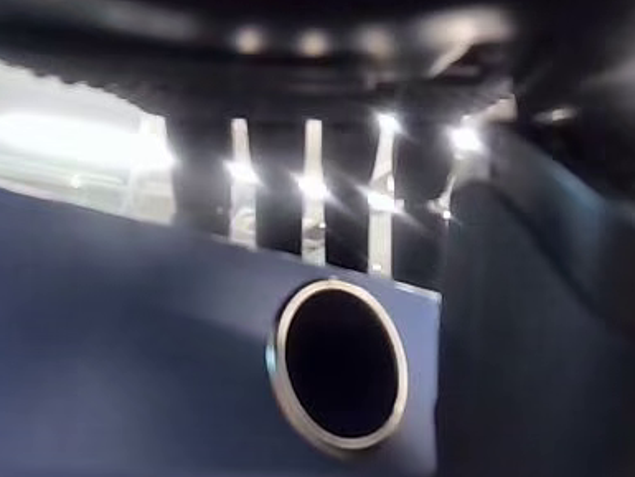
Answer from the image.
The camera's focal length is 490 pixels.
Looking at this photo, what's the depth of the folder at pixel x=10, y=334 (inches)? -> The camera is 3.5 inches from the folder at pixel x=10, y=334.
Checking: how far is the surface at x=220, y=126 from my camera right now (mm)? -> About 85 millimetres.
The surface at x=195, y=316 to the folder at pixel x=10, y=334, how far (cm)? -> ~3.3 centimetres
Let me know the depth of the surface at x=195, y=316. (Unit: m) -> I'd say 0.094 metres.
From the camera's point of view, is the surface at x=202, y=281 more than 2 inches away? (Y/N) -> Y
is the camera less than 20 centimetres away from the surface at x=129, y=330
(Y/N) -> Y
